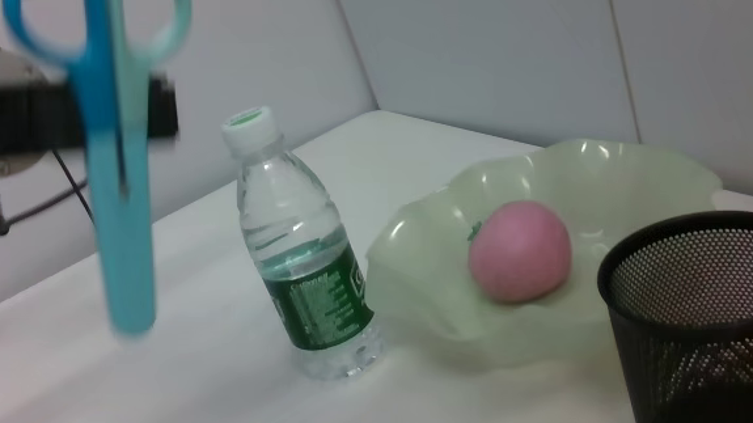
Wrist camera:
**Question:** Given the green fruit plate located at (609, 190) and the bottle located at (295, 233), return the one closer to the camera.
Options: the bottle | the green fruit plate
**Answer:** the bottle

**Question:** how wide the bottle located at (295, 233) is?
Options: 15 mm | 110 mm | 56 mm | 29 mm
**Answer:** 56 mm

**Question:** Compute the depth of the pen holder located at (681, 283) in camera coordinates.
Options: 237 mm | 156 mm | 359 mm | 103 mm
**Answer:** 359 mm

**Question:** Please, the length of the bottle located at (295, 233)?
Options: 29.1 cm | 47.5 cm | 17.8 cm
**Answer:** 17.8 cm

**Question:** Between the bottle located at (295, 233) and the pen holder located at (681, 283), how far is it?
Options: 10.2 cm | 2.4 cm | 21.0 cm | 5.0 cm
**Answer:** 21.0 cm

